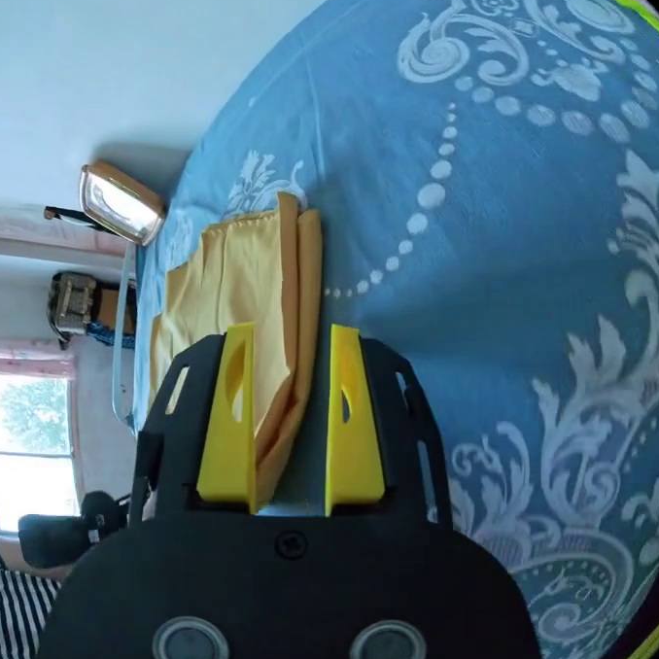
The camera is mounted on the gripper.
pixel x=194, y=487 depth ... 2.2 in
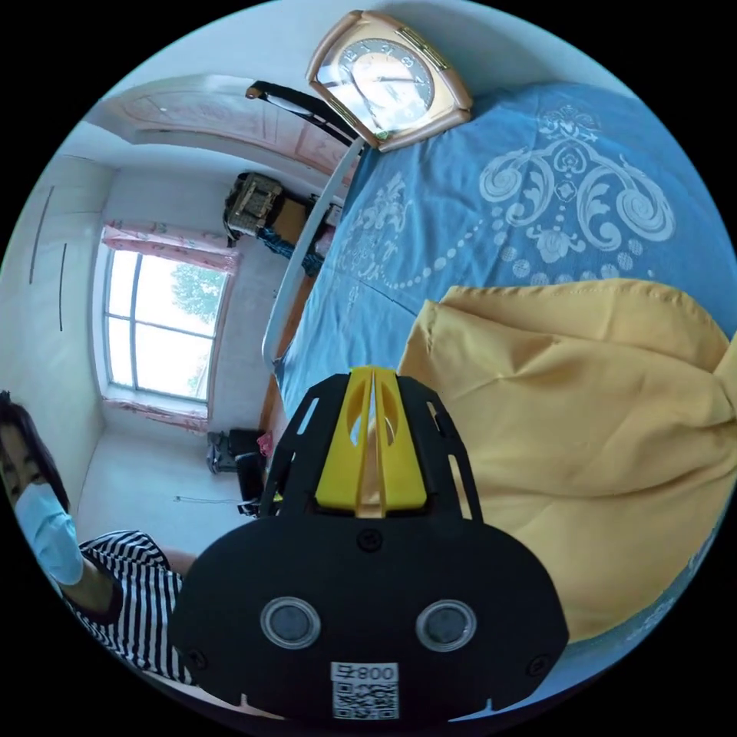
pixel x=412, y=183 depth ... 11.4 in
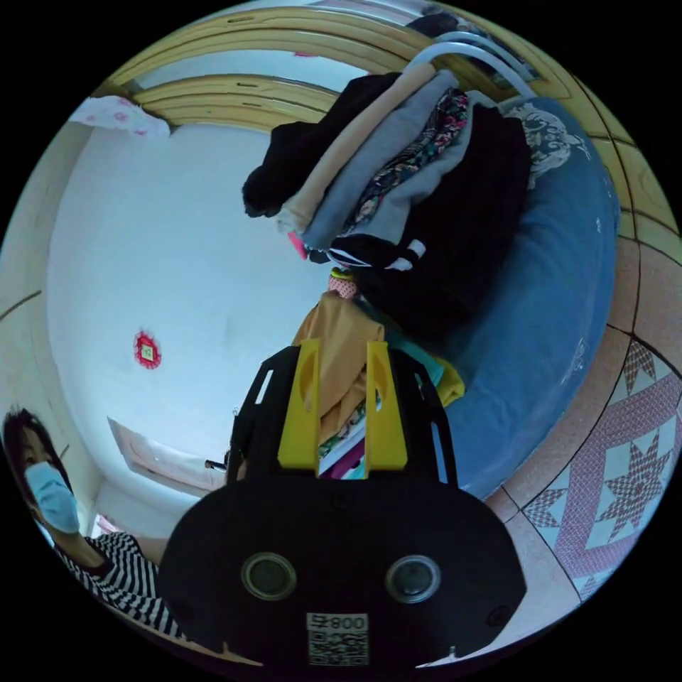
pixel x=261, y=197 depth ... 5.9 in
